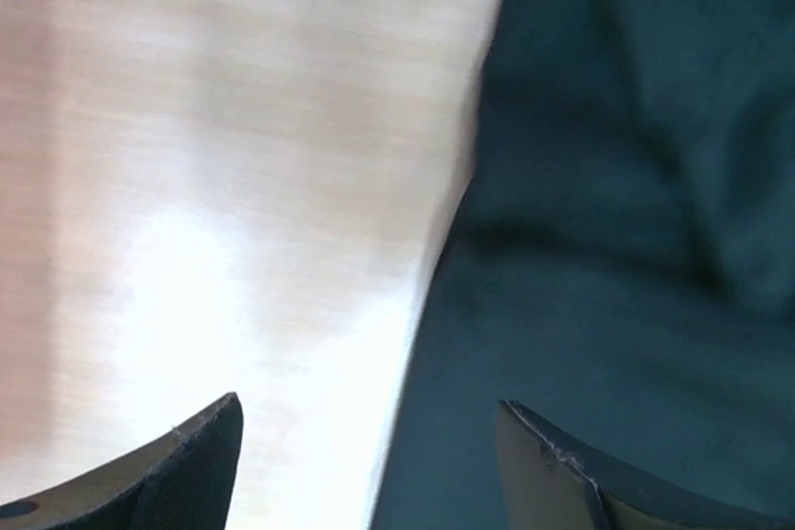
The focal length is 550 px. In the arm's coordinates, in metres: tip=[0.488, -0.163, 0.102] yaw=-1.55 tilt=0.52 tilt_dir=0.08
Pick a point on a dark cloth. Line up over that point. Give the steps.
Dark cloth: at (630, 286)
Where the gripper would land: (380, 317)
Error right in the image ≈ 0.095 m
Error up in the image ≈ 0.015 m
Image right, in the arm's axes = (cos(yaw), sin(yaw)) = (cos(-1.55), sin(-1.55)) = (0.021, -1.000)
Image up, in the arm's axes = (-sin(yaw), cos(yaw)) = (1.000, 0.021)
Move = error right × image right + error up × image up = 0.095 × (0.021, -1.000) + 0.015 × (1.000, 0.021) = (0.017, -0.095) m
Target = tip + move = (0.488, -0.163) + (0.017, -0.095) = (0.505, -0.258) m
Length of the move = √(0.017² + (-0.095)²) = 0.097 m
Lined up already (within 0.02 m)? 0.097 ≥ 0.02, so no
